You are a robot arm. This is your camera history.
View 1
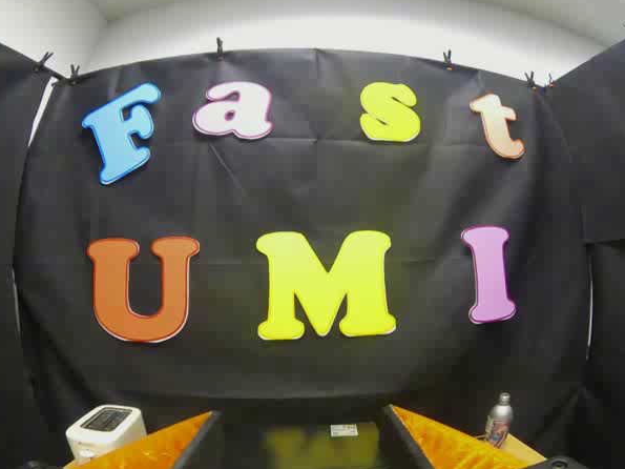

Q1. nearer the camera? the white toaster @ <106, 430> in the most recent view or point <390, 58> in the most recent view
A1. The white toaster @ <106, 430> in the most recent view.

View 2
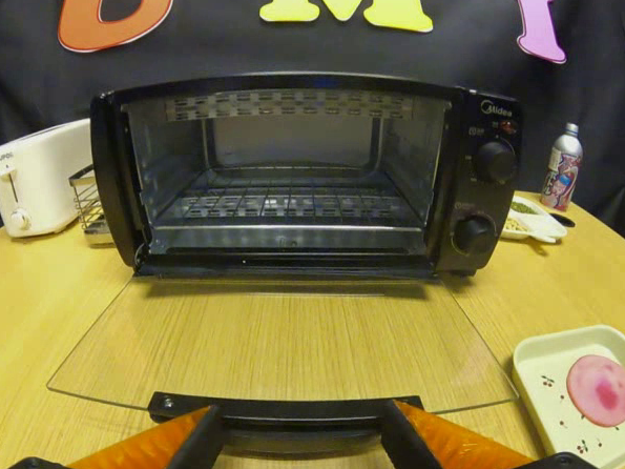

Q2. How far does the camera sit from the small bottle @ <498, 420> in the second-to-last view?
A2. Approx. 0.534 m.

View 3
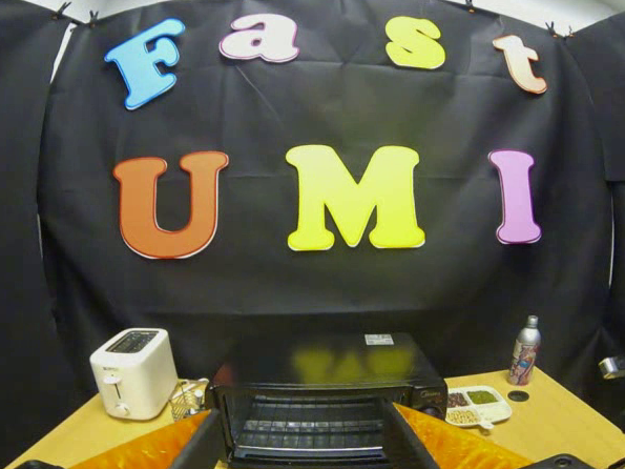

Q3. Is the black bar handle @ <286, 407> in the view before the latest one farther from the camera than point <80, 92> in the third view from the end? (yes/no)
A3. No.

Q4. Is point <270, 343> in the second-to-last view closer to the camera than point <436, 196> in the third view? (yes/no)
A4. Yes.

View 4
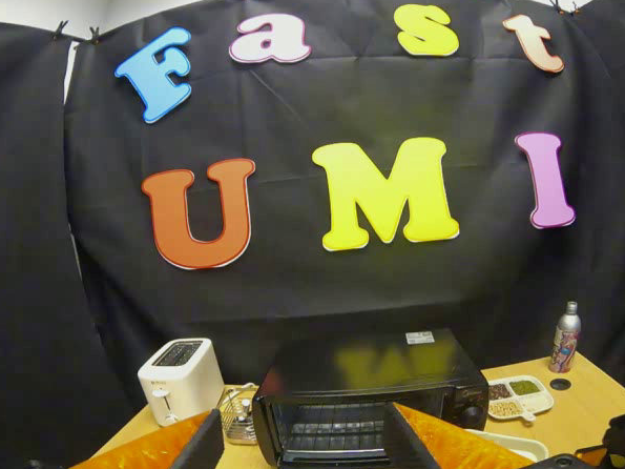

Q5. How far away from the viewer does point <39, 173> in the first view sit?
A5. Approx. 0.729 m.

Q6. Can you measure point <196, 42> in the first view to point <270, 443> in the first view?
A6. Approx. 1.276 m.

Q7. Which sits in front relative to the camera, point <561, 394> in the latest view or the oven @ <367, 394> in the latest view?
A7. The oven @ <367, 394> in the latest view.

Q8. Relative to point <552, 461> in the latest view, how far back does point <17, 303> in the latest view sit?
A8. Approx. 0.490 m.

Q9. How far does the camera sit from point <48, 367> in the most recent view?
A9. Approx. 0.577 m.

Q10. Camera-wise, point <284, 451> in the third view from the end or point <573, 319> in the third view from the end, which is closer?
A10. Point <284, 451> in the third view from the end.

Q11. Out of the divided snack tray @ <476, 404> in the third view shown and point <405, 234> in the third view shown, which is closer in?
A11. The divided snack tray @ <476, 404> in the third view shown.

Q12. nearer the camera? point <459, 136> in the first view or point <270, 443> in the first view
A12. Point <270, 443> in the first view.

